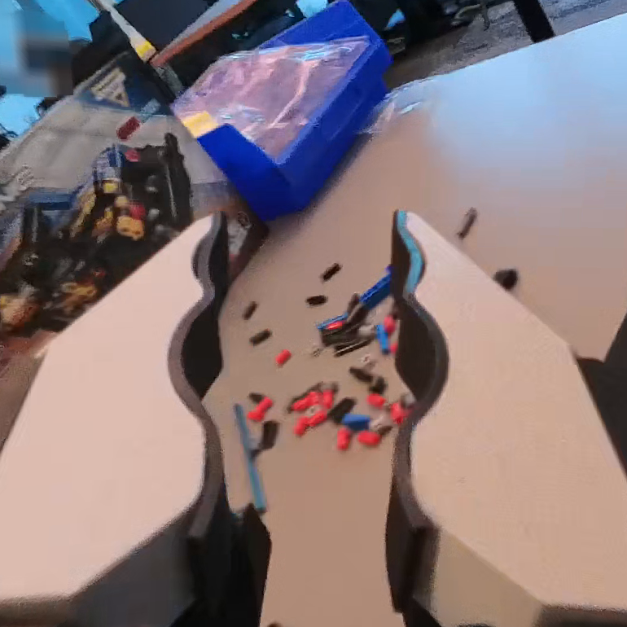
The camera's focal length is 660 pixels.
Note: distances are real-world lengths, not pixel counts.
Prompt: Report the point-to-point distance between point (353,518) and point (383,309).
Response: 140 millimetres

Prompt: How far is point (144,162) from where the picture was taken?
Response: 504 millimetres

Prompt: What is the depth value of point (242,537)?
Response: 309 millimetres

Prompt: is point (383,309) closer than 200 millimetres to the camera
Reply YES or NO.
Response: NO

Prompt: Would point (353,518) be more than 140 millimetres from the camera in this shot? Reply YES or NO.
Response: YES

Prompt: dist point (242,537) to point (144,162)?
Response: 311 millimetres

